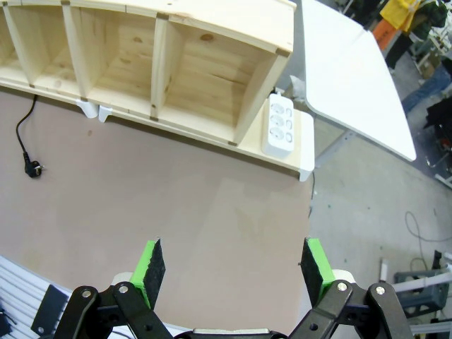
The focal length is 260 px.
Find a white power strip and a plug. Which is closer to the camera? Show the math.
White power strip: at (278, 137), depth ~ 59.5 cm
Plug: at (33, 169), depth ~ 46.5 cm
Comparison: 46.5 < 59.5
Closer to the camera: plug
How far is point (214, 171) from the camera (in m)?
0.612
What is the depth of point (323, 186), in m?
1.863
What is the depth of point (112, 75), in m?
0.571
